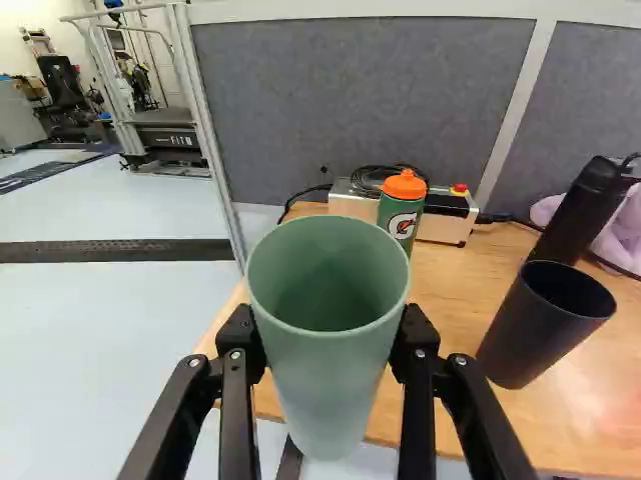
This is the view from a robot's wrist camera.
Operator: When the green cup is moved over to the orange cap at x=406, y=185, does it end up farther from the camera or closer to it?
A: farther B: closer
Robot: A
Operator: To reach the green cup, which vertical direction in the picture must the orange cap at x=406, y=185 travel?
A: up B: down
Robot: B
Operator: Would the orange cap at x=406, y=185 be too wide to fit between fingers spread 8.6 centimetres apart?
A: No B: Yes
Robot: A
